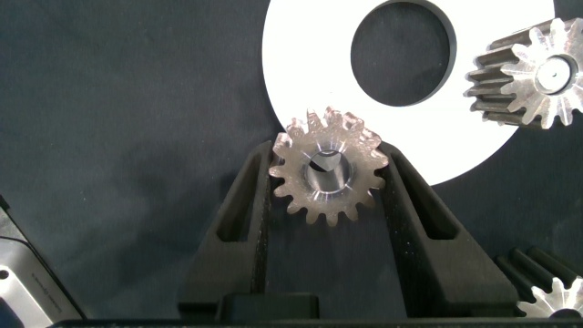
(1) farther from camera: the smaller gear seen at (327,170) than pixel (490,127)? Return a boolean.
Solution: False
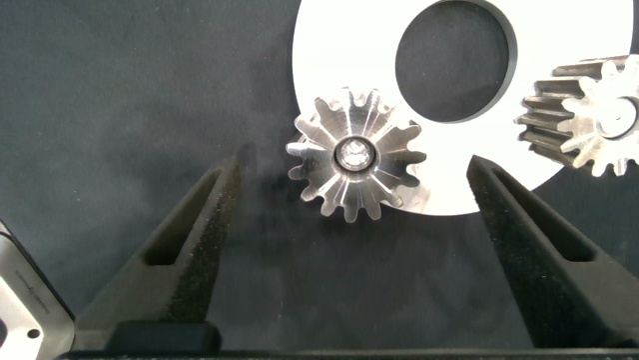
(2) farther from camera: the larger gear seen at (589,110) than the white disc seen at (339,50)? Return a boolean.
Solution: False
